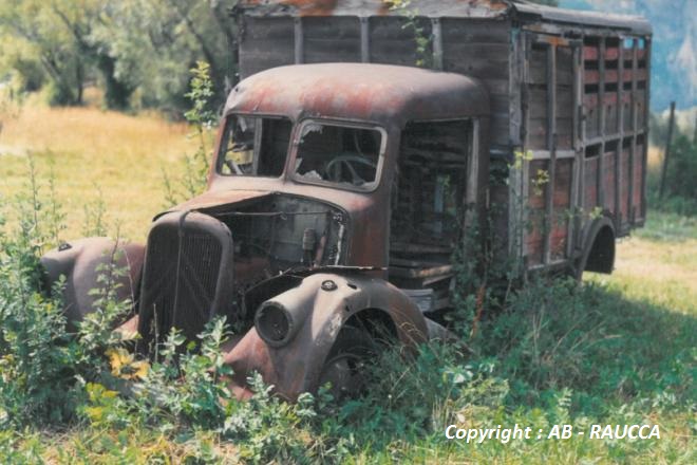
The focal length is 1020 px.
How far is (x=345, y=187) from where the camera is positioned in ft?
21.6

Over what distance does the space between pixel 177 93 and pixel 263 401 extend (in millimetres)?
24863

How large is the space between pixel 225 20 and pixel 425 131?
19266mm

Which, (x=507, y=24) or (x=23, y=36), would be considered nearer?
(x=507, y=24)

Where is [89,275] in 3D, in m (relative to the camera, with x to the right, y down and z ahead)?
(-1.65, 0.27, 6.50)

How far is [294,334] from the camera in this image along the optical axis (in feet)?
17.9

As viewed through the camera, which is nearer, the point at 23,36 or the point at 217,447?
the point at 217,447

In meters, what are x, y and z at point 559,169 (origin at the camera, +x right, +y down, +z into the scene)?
(1.75, -0.52, 8.46)

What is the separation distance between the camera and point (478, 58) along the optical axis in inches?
301

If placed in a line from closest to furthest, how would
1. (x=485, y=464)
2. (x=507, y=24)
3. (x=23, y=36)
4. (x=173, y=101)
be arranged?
1. (x=485, y=464)
2. (x=507, y=24)
3. (x=173, y=101)
4. (x=23, y=36)

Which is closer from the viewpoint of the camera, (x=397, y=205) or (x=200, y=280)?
(x=200, y=280)

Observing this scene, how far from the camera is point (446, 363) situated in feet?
19.7

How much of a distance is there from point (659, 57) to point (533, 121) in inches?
1963

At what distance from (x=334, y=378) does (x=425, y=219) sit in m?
2.35

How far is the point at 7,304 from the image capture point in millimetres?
5777

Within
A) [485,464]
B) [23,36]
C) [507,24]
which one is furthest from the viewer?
[23,36]

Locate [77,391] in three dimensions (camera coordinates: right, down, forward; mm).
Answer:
(-1496, 878, 5629)

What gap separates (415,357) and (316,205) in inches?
45.6

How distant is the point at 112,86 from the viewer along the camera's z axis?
121 feet

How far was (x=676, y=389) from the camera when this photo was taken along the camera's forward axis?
258 inches

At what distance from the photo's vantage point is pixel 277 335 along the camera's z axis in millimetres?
5496

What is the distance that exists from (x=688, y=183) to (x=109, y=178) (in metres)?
10.8

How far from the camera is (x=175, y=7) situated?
2741cm
